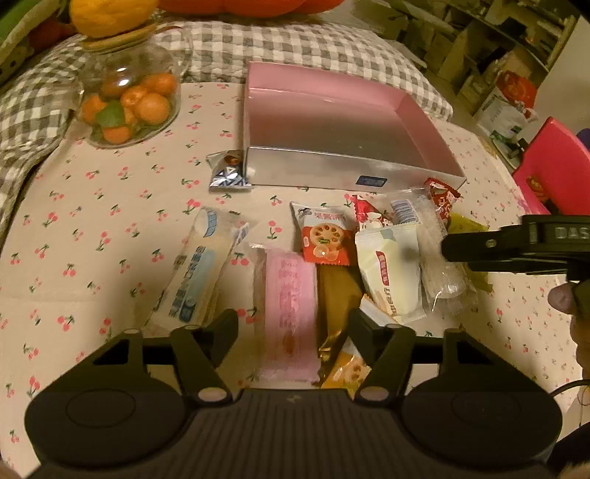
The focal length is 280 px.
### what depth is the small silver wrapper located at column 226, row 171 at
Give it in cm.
Along the camera's viewing axis, the small silver wrapper located at column 226, row 171 is 23.1 cm out.

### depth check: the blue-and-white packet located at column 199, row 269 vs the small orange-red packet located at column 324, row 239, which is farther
Looking at the blue-and-white packet located at column 199, row 269 and the small orange-red packet located at column 324, row 239, the one further back is the small orange-red packet.

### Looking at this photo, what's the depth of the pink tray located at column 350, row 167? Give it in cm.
In camera coordinates, the pink tray located at column 350, row 167 has a depth of 24.3 cm.

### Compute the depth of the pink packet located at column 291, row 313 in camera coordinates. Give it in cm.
The scene depth at the pink packet located at column 291, row 313 is 17.4 cm.

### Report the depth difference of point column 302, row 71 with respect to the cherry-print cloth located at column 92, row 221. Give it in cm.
How much farther point column 302, row 71 is than the cherry-print cloth located at column 92, row 221 from the camera: 12.4 cm.

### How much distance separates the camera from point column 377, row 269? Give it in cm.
The picture puts point column 377, row 269 at a depth of 19.9 cm.

